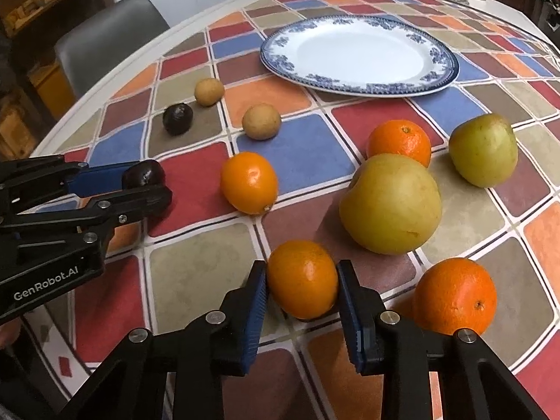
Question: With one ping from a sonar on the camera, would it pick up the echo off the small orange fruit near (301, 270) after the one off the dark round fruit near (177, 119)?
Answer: No.

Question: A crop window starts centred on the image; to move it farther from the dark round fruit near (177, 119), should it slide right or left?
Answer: Right.

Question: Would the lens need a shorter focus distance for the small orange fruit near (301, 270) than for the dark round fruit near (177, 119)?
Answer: Yes.

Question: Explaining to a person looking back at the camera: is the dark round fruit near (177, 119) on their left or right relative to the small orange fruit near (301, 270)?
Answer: Right.

